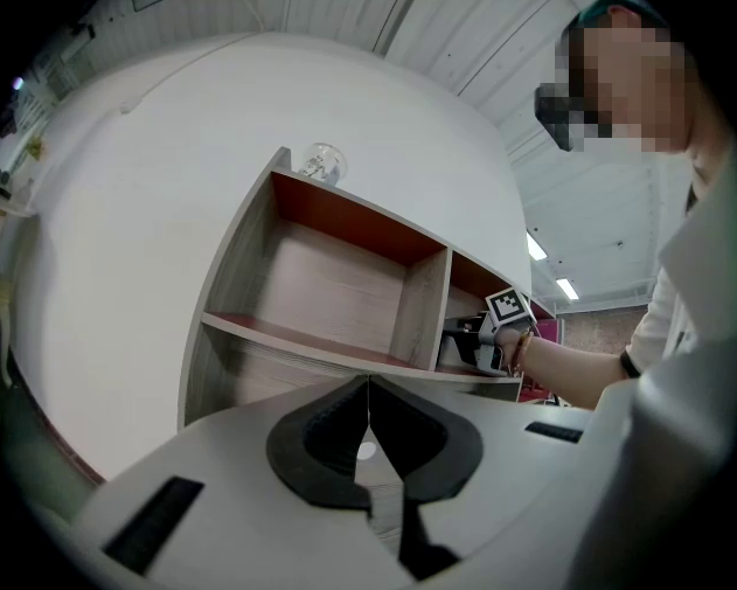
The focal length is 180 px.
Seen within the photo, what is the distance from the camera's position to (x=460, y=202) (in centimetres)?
50.0

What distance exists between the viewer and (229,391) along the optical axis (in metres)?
0.25

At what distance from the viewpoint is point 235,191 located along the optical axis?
10.77 inches

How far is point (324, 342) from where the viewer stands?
10.28 inches

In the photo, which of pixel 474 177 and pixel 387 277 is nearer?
pixel 387 277

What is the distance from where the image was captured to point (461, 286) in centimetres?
43.2

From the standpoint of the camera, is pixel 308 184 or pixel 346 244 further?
pixel 346 244

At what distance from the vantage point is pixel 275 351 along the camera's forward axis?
285 millimetres

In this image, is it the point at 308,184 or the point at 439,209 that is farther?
the point at 439,209

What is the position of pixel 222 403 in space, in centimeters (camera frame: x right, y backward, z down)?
(-26.7, -23.7, 20.1)

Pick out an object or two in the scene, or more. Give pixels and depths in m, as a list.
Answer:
- shelf [298,346]: 0.181 m

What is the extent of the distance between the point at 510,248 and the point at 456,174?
36.6cm

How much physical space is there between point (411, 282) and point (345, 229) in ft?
0.56

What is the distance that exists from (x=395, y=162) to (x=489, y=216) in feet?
1.35

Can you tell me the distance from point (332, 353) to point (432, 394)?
0.14 m

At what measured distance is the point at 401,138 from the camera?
0.45 meters

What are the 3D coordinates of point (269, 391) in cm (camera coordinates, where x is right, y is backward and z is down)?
(-18.1, -27.4, 17.8)

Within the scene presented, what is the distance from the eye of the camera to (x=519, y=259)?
0.60m
